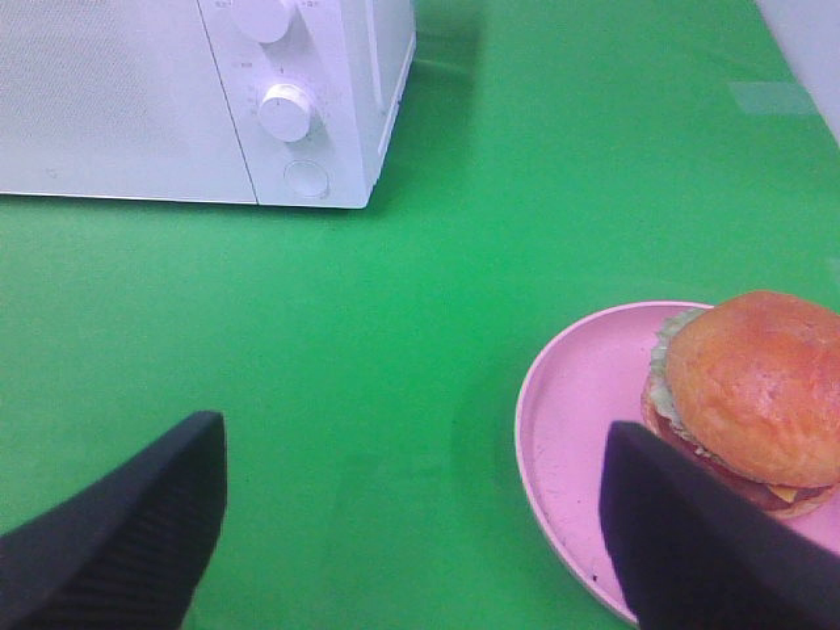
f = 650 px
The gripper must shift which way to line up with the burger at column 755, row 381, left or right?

Right.

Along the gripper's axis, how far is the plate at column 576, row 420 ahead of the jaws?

Approx. 23.3 centimeters.

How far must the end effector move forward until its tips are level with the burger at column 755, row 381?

Approx. 14.5 centimeters.

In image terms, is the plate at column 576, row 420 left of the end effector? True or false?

False.

